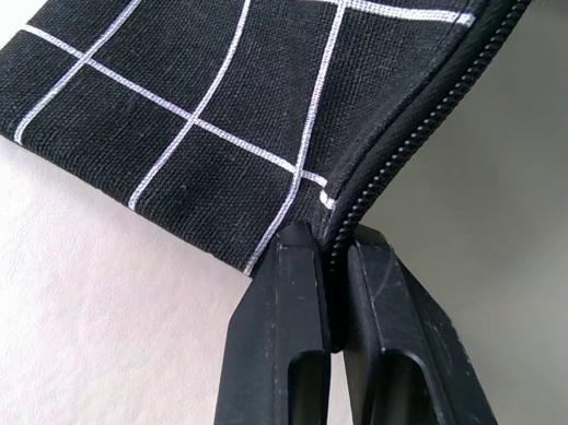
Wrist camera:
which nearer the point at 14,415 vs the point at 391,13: The point at 391,13
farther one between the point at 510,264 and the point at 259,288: The point at 510,264
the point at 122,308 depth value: 12.4 centimeters
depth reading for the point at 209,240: 11.1 centimeters
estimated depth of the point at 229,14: 12.1 centimeters
